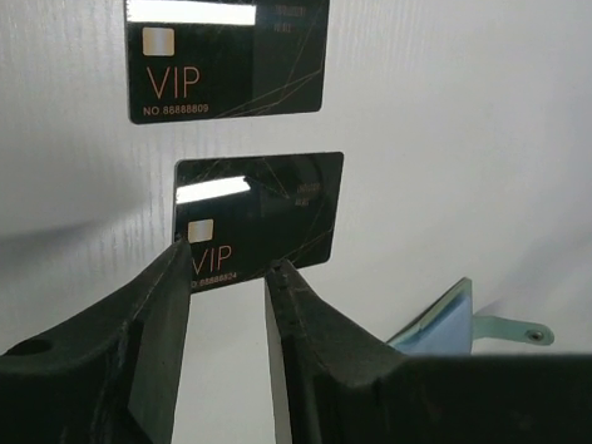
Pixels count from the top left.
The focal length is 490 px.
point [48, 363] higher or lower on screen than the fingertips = lower
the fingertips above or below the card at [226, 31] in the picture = below
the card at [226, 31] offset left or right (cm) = 0.1 to the left
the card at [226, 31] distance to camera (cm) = 17.0
